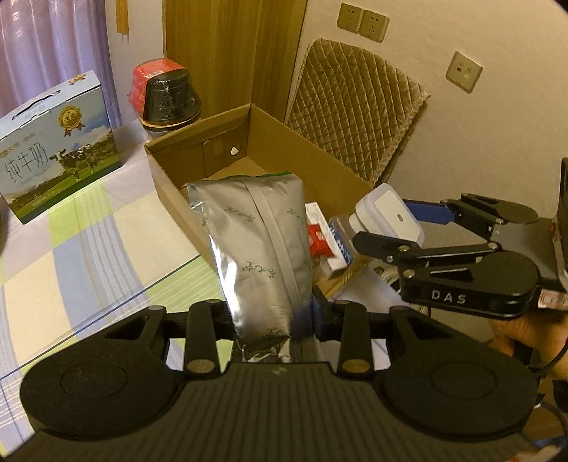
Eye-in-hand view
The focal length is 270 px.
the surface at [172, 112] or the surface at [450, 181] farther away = surface at [450, 181]
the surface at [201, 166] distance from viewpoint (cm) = 46.7
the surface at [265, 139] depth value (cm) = 47.3
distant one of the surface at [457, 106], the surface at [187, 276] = surface at [457, 106]
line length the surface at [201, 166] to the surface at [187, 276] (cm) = 20.7
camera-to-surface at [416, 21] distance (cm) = 48.0
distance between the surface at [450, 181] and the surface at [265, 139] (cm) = 58.4
